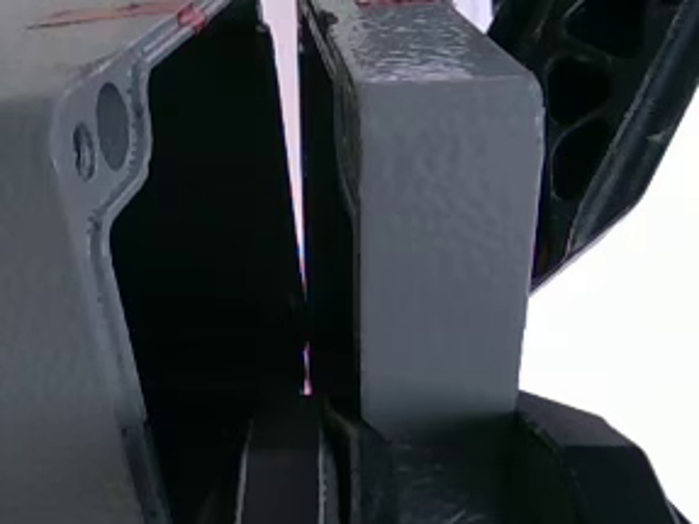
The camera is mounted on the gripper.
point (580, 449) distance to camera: 78 mm
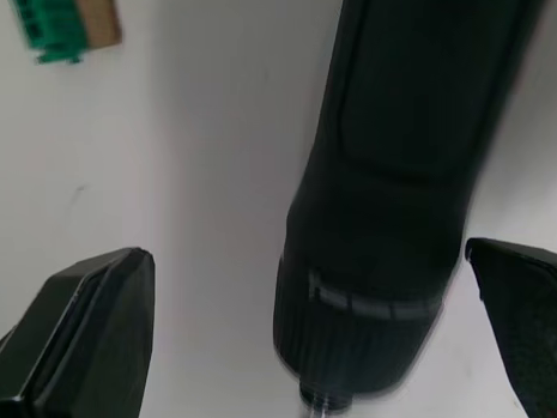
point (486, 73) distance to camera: 85 mm
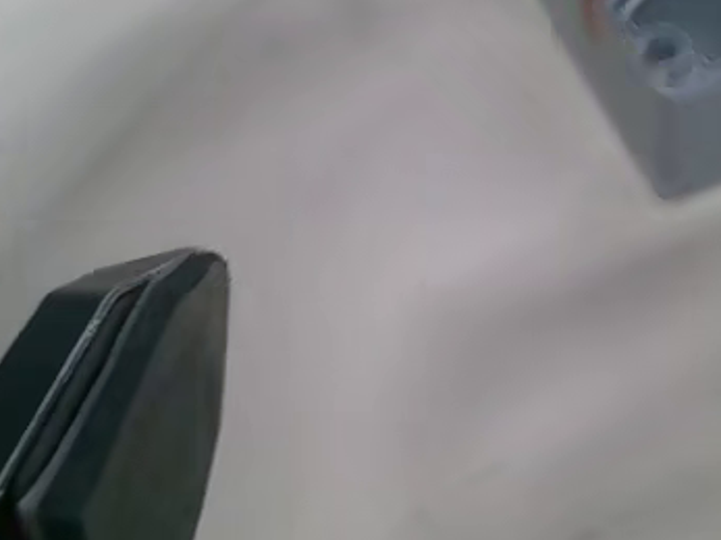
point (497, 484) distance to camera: 165 mm
